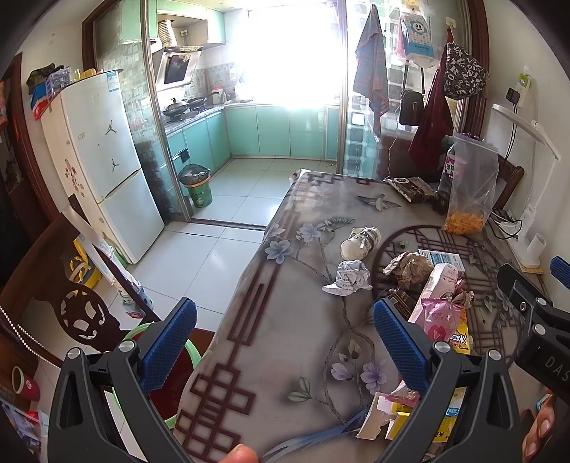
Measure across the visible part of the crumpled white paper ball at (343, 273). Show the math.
True size ≈ 5.7 cm
Edges: (340, 262), (349, 294)
Size in the image = √((349 − 340)² + (294 − 262)²) = 33 px
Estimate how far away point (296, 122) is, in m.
2.309
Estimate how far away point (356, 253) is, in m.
0.407
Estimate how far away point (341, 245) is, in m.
0.468
